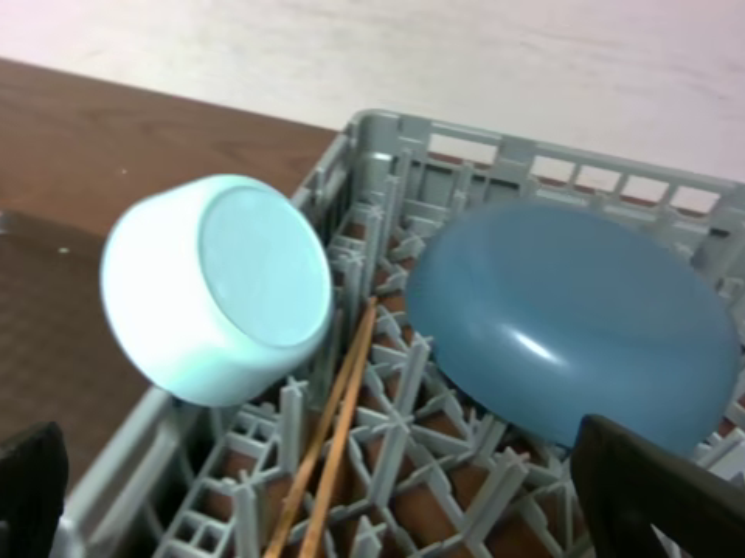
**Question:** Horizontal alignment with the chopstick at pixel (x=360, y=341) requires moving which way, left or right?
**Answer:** right

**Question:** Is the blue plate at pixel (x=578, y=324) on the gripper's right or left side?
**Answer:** right

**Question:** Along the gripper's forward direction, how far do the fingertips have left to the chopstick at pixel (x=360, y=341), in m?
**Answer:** about 0.238 metres

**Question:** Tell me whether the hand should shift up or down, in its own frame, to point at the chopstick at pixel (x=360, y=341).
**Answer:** down

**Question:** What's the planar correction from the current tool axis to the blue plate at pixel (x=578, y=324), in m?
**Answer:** right by 0.135 metres and down by 0.060 metres

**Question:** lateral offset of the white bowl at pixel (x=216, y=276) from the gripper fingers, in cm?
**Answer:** left by 4.4 centimetres

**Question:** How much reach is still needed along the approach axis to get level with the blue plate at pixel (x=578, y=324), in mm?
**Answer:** about 156 millimetres

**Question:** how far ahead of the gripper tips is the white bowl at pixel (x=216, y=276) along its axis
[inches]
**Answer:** about 4.9 inches

